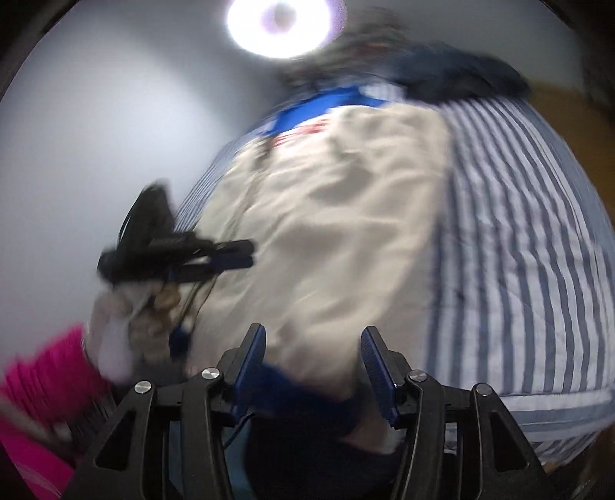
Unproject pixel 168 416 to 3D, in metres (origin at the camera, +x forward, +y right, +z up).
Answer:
(0.061, -0.051, -0.056)

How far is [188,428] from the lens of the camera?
0.049 meters

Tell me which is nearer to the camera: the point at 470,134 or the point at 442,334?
the point at 442,334

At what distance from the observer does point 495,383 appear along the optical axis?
0.421 feet

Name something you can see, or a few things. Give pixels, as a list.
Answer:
- blue-and-white striped bed sheet (519, 239)
- pink sleeve (42, 373)

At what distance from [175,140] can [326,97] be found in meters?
0.575

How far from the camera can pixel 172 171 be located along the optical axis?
72.5 cm

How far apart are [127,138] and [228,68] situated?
64.5 centimetres

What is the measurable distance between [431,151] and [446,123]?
0.390ft

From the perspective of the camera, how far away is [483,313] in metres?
0.169

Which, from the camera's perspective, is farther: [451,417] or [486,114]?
[486,114]

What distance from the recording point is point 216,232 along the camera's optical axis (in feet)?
1.253

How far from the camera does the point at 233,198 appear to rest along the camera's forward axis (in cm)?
41.5

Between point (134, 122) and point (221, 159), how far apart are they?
0.380 meters

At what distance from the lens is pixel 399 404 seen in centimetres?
6.8

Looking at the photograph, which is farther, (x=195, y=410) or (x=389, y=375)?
(x=389, y=375)

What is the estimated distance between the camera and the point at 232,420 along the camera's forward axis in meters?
0.064

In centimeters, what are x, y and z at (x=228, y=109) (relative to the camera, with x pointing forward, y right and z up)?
(89.3, -37.5, 70.8)
